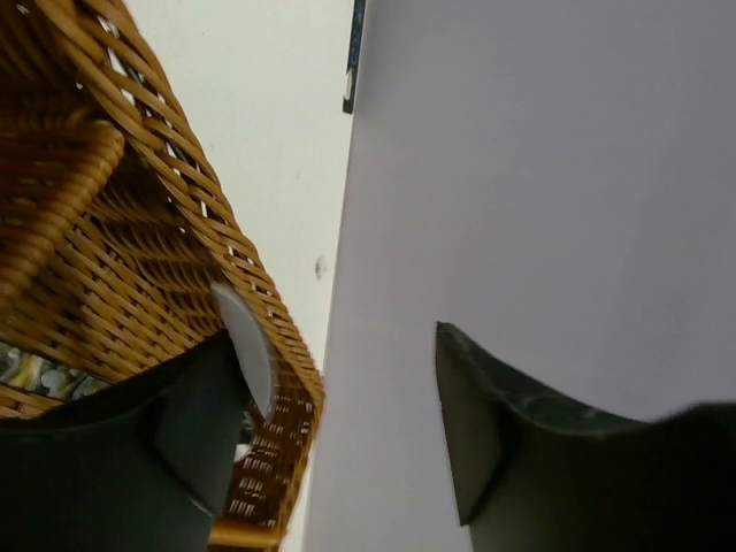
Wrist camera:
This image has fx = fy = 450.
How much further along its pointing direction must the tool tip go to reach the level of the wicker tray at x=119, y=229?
4.1 centimeters
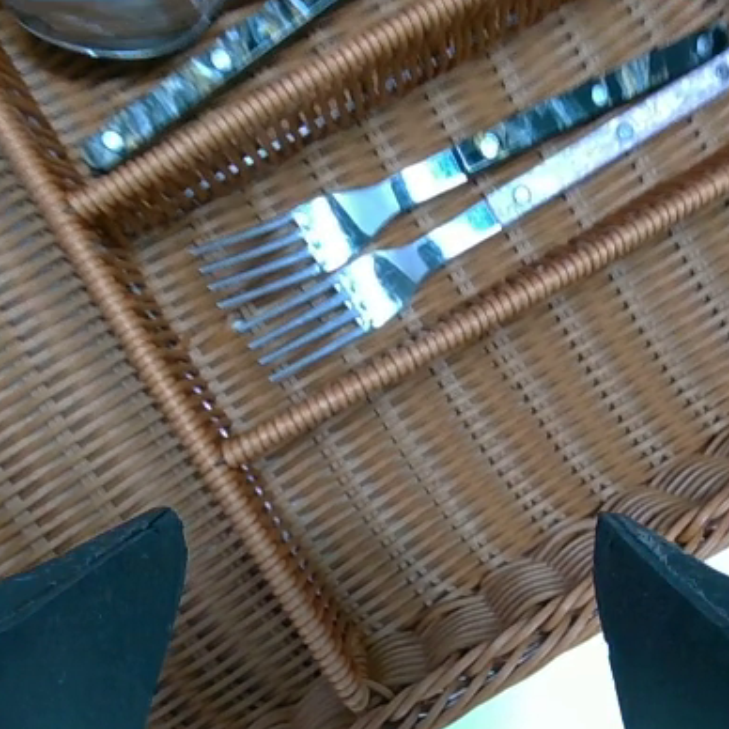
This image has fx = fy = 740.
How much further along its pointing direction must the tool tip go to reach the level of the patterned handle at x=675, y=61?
20.0 centimeters
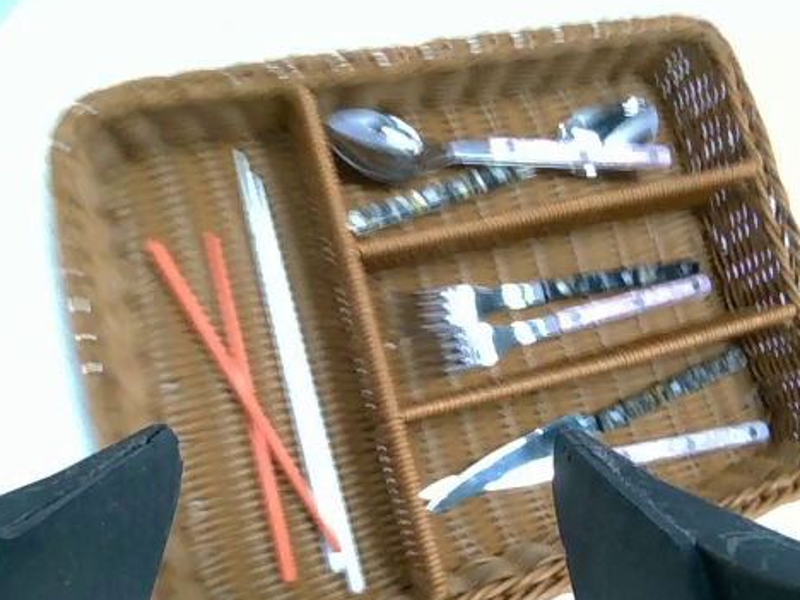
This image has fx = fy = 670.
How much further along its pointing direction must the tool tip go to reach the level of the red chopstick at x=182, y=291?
16.9 centimeters
